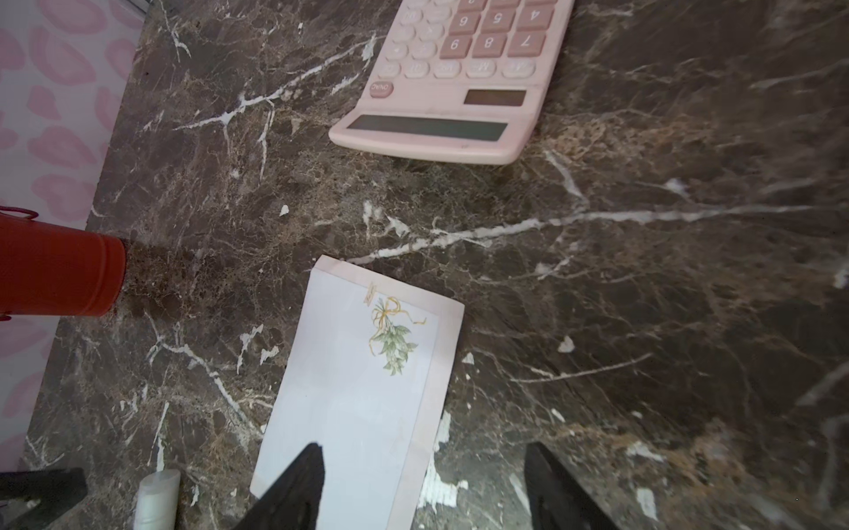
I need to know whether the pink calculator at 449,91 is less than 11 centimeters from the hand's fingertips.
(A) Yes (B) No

(B) No

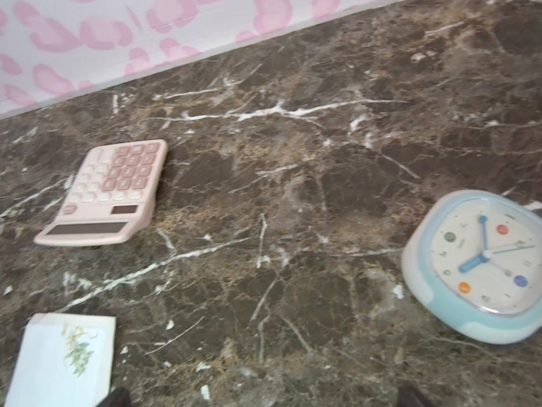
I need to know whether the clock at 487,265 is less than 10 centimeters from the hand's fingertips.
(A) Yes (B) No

(B) No

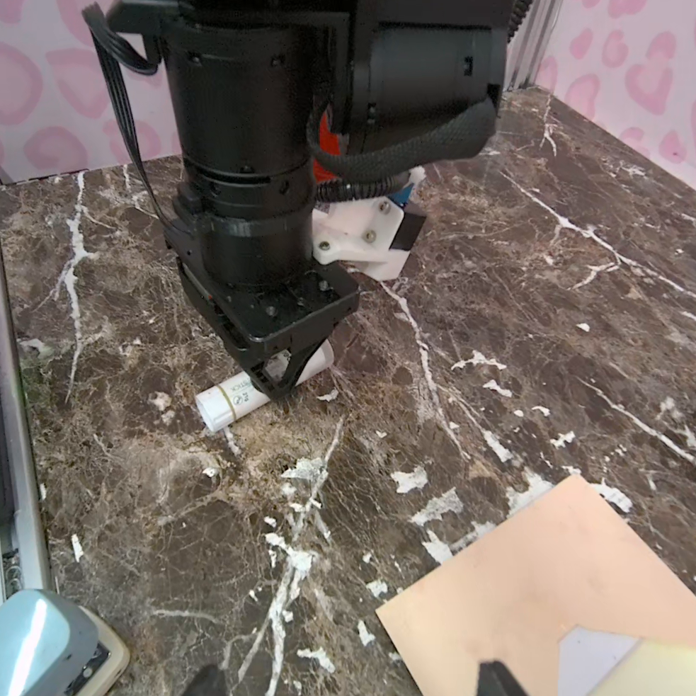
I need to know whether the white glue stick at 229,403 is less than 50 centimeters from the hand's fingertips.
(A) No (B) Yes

(B) Yes

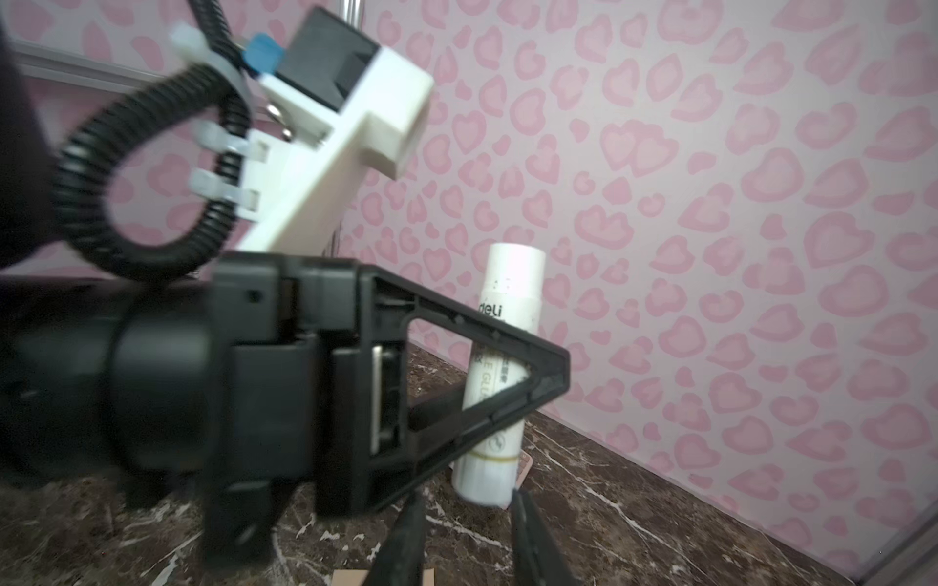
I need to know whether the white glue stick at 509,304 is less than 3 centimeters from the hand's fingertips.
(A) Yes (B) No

(B) No

